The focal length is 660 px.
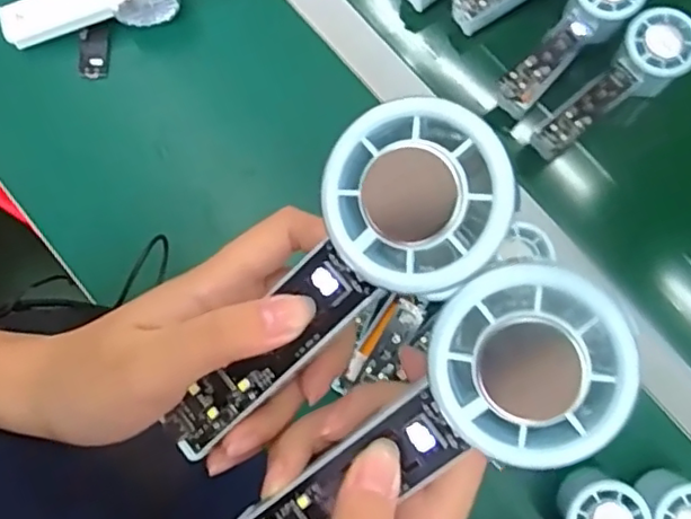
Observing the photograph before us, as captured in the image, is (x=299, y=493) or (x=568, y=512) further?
(x=568, y=512)

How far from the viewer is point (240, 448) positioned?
0.785 ft

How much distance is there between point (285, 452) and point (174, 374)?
52 millimetres

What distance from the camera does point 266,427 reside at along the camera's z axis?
0.803 ft

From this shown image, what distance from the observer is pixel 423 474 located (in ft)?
0.704

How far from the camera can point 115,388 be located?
219mm

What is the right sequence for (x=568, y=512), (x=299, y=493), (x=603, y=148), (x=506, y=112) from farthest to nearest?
(x=603, y=148), (x=506, y=112), (x=568, y=512), (x=299, y=493)

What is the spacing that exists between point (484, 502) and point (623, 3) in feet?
1.393

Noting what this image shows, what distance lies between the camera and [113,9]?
0.568 meters

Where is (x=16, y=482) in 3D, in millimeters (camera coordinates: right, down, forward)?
(-120, 82, 246)

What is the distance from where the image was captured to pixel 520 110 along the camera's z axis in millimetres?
564

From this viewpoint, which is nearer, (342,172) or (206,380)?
(342,172)

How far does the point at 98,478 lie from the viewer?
27.2 centimetres

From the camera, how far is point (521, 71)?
54.3 cm

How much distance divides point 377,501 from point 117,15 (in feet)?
1.648

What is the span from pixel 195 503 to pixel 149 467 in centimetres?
2.8

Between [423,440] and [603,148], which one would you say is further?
[603,148]

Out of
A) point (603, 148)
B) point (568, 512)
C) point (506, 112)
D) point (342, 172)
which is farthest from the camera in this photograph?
point (603, 148)

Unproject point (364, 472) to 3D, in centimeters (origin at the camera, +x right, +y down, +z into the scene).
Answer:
(0.6, 6.7, 20.8)

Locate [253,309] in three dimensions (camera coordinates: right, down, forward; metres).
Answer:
(-0.031, 0.017, 0.219)

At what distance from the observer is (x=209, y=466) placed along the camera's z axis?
9.69 inches

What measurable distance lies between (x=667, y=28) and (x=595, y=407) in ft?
1.483

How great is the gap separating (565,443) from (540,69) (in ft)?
1.405
